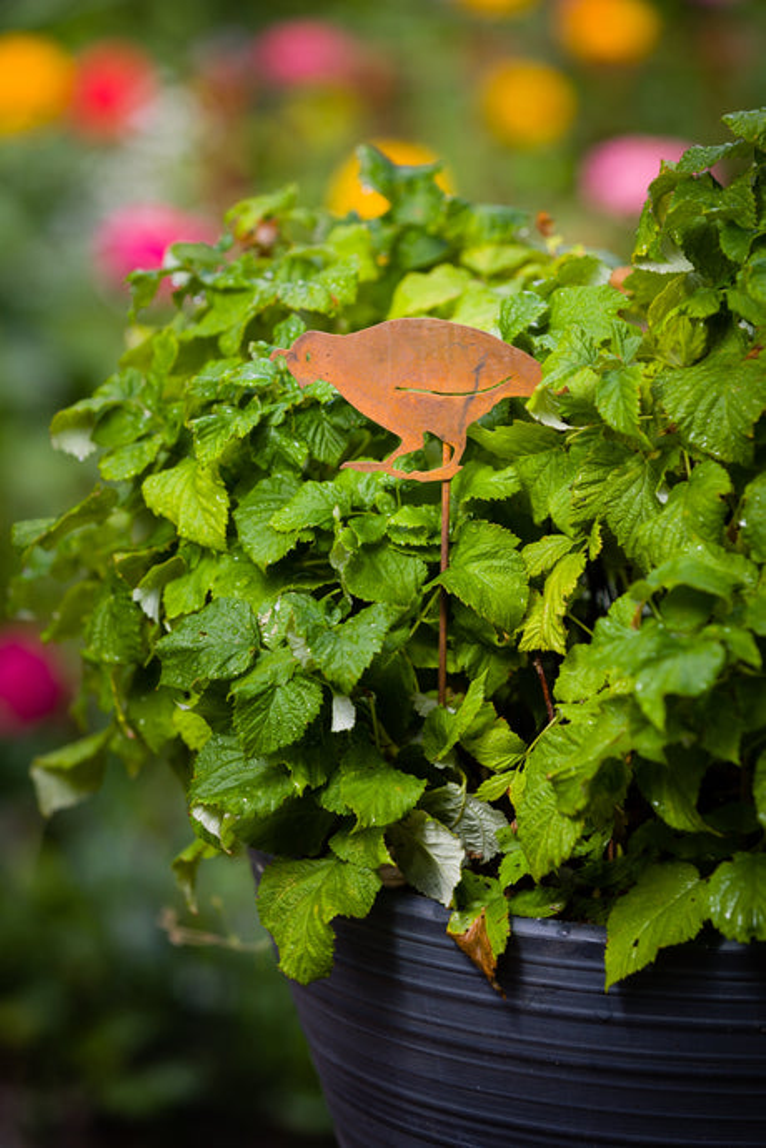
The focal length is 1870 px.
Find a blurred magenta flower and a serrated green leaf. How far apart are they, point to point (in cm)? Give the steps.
Blurred magenta flower: pixel (144, 238), depth ≈ 116.6 cm
Serrated green leaf: pixel (543, 817), depth ≈ 60.0 cm
Difference across the image ≈ 35.0 cm
Depth difference = 116.6 - 60.0 = 56.6 cm
Total distance = √(difference across the image² + depth difference²) = √(35.0² + 56.6²) = 66.5 cm
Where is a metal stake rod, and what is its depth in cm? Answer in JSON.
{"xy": [442, 566], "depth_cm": 64.2}
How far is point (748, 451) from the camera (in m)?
0.589
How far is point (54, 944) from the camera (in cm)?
123.5
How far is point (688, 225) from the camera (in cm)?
61.1
